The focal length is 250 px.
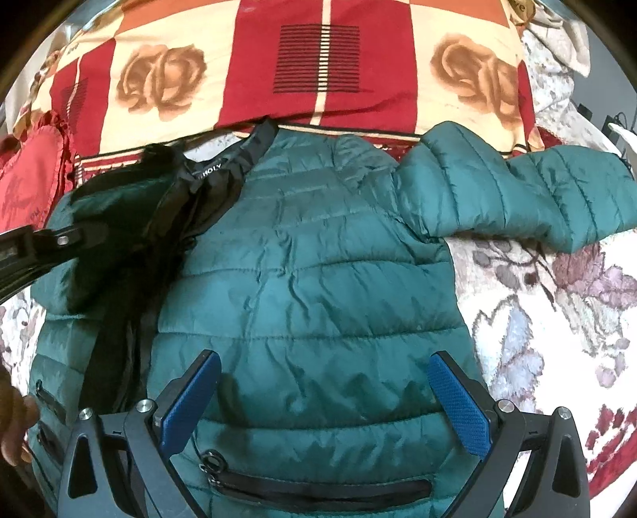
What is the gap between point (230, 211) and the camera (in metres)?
0.218

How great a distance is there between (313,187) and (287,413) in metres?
0.200

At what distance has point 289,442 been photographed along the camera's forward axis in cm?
9.8

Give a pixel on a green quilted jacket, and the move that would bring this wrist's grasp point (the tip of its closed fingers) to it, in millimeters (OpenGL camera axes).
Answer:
[319, 279], offset (-2, 38, -23)

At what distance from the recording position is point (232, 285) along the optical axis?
15.3cm

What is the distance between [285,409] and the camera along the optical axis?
10.7 cm

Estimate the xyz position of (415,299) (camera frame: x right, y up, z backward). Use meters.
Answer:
(0.055, -0.010, -0.136)

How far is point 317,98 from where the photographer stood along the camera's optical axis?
26.5 cm

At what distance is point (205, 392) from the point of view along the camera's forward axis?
0.089 metres

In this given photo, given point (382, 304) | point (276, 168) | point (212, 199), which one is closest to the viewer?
point (382, 304)

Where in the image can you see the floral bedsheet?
(538, 319)

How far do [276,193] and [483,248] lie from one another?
212mm

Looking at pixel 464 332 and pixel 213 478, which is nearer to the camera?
pixel 213 478

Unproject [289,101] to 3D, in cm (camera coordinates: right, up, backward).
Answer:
(-4.3, 24.5, -26.6)

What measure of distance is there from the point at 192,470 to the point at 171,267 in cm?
14.5

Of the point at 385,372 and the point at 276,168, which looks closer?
the point at 385,372

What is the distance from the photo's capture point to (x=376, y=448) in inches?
3.68

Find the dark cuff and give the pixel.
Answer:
(120, 207)

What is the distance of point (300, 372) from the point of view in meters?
0.118

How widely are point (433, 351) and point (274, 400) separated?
86 millimetres
